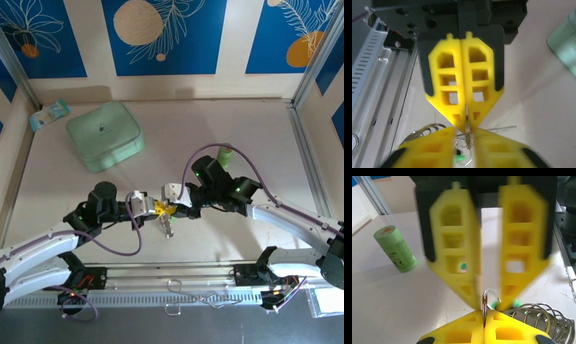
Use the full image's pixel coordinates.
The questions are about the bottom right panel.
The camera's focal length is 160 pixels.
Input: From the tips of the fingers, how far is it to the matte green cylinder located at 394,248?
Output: 332 mm
